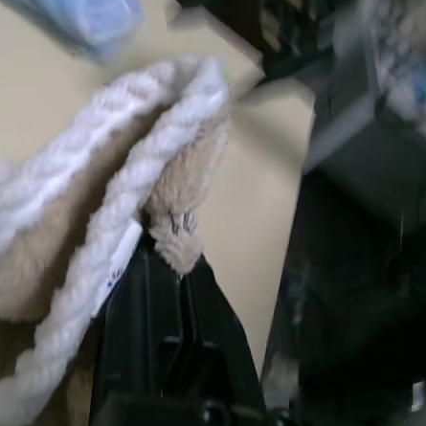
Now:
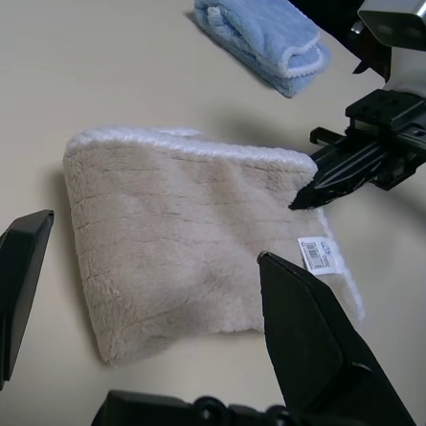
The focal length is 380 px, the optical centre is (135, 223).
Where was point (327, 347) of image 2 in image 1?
on the gripper
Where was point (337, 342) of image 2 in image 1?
on the gripper
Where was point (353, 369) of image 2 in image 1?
on the gripper
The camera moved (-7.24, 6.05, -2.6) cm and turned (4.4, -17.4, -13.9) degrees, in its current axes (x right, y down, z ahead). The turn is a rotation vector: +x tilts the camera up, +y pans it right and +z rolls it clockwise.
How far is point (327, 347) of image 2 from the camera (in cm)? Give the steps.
Match in image 1: it moves with the camera, so can't triangulate
Depth by eye: about 8.3 cm
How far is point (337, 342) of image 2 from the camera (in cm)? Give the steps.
Match in image 1: it moves with the camera, so can't triangulate
Depth by eye: about 8.1 cm
